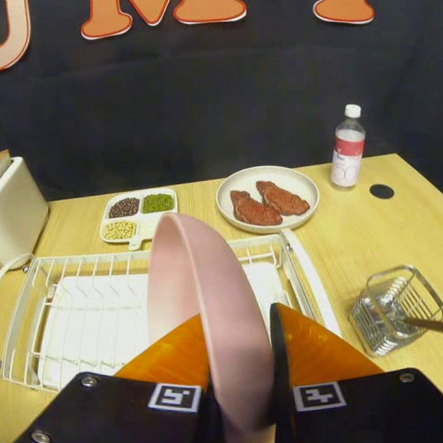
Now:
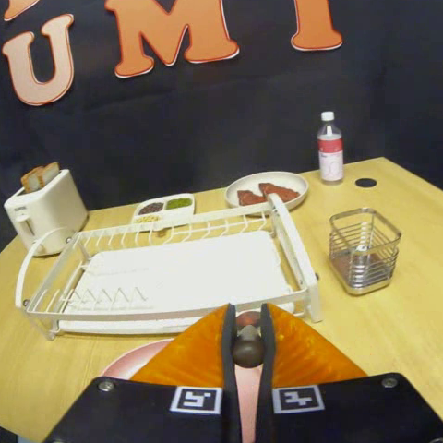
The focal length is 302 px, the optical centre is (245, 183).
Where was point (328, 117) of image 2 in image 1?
[353, 113]
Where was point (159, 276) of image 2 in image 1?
[142, 324]
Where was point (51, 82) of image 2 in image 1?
[4, 45]
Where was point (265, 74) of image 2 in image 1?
[275, 45]
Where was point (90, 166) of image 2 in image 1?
[52, 145]
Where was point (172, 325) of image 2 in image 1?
hidden
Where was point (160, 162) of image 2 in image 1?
[134, 145]
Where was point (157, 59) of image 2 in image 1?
[137, 17]
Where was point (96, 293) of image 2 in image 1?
[69, 336]
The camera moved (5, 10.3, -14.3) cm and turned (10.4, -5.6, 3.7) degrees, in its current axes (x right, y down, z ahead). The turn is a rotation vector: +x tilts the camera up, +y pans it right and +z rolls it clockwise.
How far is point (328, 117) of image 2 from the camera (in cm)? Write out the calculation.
In image 1: (353, 113)
Lens distortion: too large to triangulate
Depth ≈ 65.2 cm
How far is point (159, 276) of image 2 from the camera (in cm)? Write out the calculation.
In image 1: (142, 324)
Lens distortion: too large to triangulate
Depth ≈ 43.8 cm
